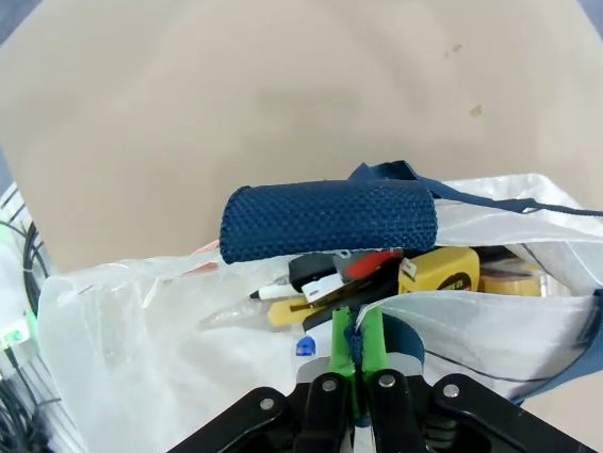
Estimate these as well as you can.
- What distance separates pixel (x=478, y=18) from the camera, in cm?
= 32.6
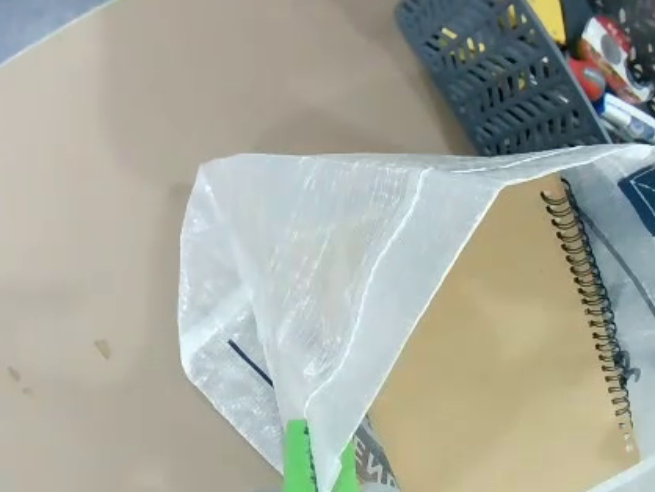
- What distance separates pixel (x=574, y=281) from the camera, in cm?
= 27.9
